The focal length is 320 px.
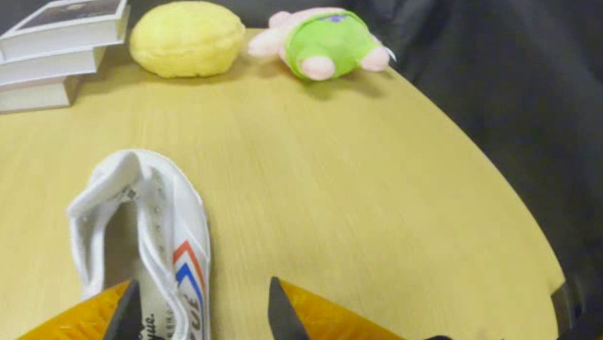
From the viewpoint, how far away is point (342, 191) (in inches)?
11.77

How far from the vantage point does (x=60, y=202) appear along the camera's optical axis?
0.698 ft

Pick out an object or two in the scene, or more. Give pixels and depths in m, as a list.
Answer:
- table [358,210]: 0.284 m

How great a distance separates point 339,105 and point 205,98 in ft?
0.58

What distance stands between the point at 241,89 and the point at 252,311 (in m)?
0.32

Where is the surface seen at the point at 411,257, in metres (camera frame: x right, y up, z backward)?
(0.096, -0.082, -0.253)

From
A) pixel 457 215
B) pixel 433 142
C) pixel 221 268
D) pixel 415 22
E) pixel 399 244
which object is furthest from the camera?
pixel 415 22

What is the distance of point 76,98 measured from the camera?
0.33m

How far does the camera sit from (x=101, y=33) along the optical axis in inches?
11.87

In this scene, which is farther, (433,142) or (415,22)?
(415,22)

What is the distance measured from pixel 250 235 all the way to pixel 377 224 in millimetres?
111

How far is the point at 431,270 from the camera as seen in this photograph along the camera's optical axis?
245mm

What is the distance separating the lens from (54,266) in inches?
6.75

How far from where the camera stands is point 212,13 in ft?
1.24

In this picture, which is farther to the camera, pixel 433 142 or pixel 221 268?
pixel 433 142

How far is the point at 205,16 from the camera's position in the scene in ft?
1.21

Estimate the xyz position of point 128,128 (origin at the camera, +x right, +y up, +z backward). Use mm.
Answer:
(-184, 52, -307)

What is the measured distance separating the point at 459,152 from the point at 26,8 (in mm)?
984
